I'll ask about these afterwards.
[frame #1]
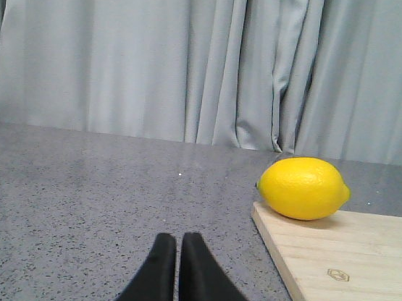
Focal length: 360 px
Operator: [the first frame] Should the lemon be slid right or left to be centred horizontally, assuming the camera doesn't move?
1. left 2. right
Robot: 1. left
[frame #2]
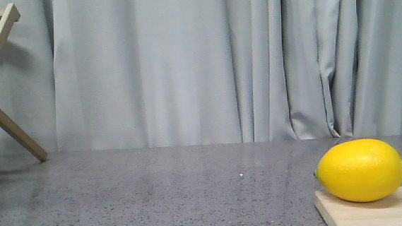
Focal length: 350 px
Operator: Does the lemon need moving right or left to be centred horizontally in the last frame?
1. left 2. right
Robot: 1. left
